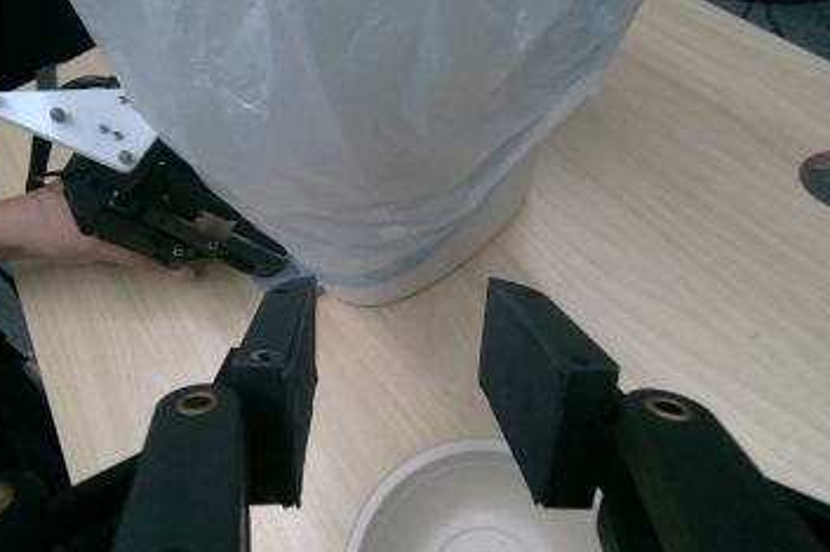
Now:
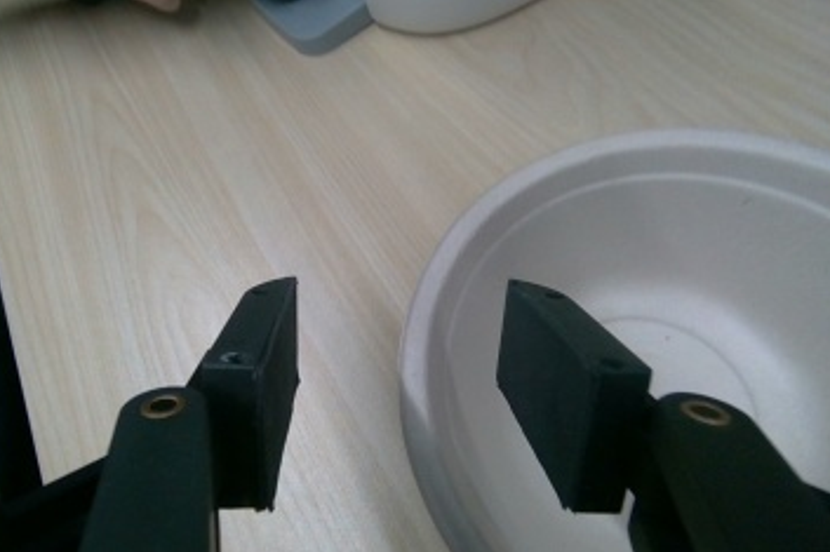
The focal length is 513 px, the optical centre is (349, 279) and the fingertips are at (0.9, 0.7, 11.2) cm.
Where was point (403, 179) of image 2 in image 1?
[348, 421]
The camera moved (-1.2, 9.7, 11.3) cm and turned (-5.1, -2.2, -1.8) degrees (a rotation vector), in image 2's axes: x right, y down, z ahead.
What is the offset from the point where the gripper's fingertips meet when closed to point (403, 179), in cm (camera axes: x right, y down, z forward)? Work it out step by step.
Same point in image 1: (348, 421)
Lens distortion: small
Without the rotation = (348, 421) rotated by (5.1, 2.2, 1.8) degrees = (364, 373)
Shift in y = 373 - 179 = 194 px
Pixels from centre = 373 - 279 = 94 px
Depth = (focal length · move down - pixels from centre · move ahead) / shift = (513 · 9.7 - 94 · 11.3) / 194 = (4976.1 - 1062.2) / 194 = 3913.9 / 194 = 20.2 cm
Right of the camera = (x - centre x) · depth / focal length = (403 - 349) · 20.2 / 513 = 2.1 cm
Down from the camera = (y - centre y) · depth / focal length = (179 - 279) · 20.2 / 513 = -3.9 cm
From the fingertips = (right, down, depth) - fingertips = (2.1, -3.9, 20.2) - (0.9, 0.7, 11.2) = (1.2, -4.6, 9.0) cm
Is that point where the fingertips would close? no
